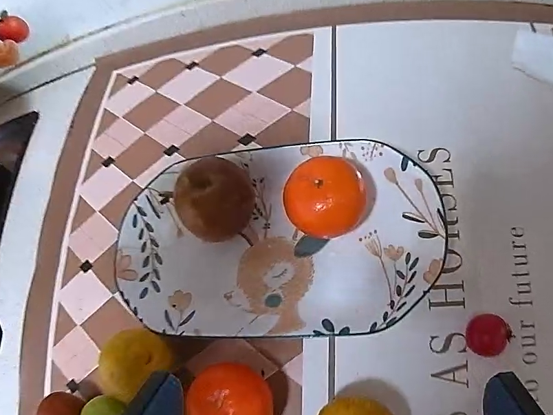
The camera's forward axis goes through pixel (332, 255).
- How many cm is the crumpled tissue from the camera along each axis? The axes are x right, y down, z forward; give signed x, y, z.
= (22.5, -20.7, 35.6)
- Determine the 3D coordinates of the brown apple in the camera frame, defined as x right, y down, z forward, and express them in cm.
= (-8.5, -4.6, 30.2)
